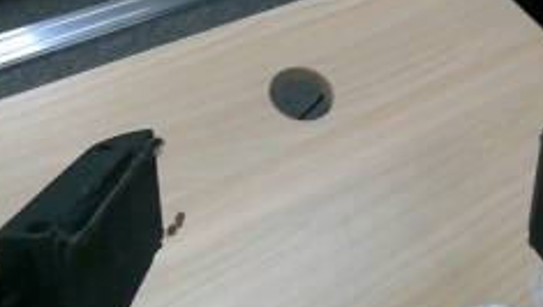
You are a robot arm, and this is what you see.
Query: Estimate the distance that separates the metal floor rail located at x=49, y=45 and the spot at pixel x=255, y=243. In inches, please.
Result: 39.6 inches.
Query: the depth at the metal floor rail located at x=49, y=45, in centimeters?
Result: 114.6 centimeters.
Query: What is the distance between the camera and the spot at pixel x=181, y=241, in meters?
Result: 0.314 meters.
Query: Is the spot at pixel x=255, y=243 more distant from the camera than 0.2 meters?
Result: Yes.
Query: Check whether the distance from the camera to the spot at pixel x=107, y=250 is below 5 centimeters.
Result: No.
